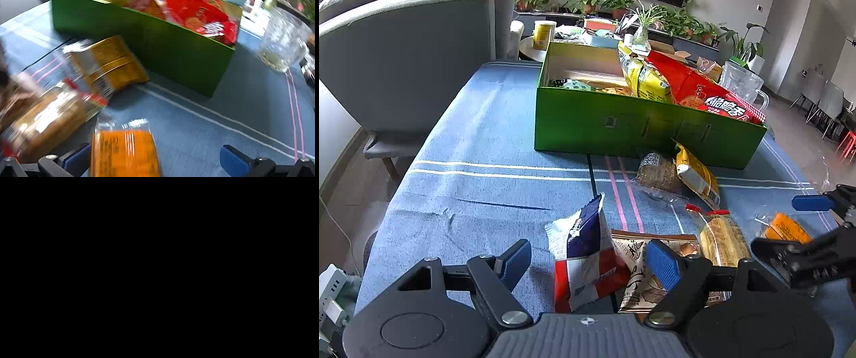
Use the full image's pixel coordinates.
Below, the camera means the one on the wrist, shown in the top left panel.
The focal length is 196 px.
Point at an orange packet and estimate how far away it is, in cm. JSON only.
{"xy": [125, 161], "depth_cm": 9.7}
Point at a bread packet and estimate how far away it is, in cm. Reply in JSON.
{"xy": [49, 121], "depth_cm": 12.7}
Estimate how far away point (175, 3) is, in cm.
24.9
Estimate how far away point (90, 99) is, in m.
0.160
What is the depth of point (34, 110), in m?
0.131
